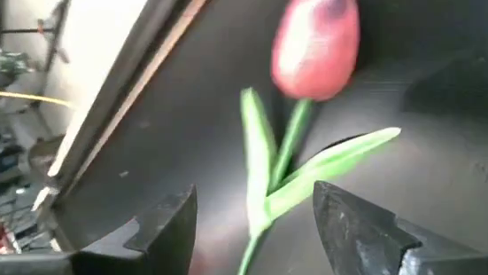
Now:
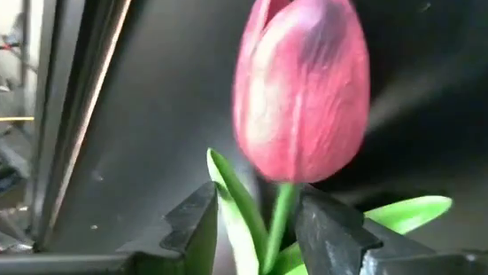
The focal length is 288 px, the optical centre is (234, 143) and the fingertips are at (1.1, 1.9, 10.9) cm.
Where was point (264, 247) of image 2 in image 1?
[275, 164]
